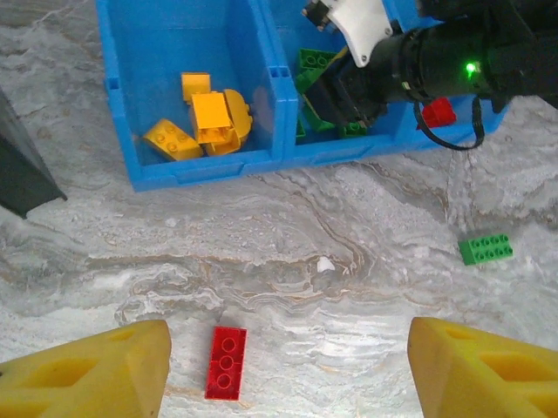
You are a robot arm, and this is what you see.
Question: Based on the image, should the gripper go right or left to line up with the yellow lego near column 167, row 138?
Answer: left

Question: to avoid bumping into the green lego near column 486, row 248, should the gripper go left or right?
Answer: left

Question: To get the green lego near column 486, row 248 onto the yellow lego near column 167, row 138, is the required image direction down or up?
Answer: up

Question: If we drive the gripper forward 0.4 m, do the fingertips stop short of the point where they'd be even with the yellow lego near column 167, row 138? Return a boolean.
Answer: false

